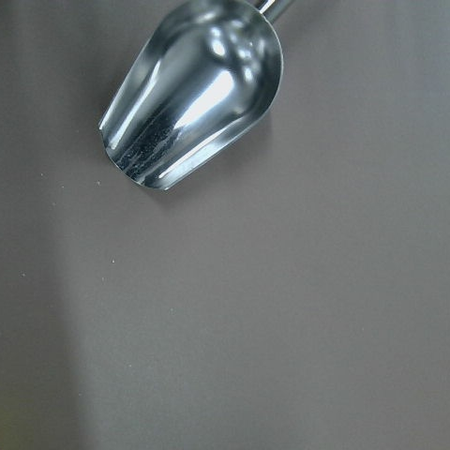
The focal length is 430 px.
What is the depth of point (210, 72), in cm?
31.9
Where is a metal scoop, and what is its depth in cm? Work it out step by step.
Pixel: (201, 82)
Endpoints: (144, 47), (259, 119)
Size in the image = √((259 − 144)² + (119 − 47)²) = 136 px
Real size ≈ 9.7 cm
Depth = focal length × real size / size in the image = 430 × 9.7 / 136 = 30.7 cm
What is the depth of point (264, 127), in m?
0.349
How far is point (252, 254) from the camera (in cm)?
35.5
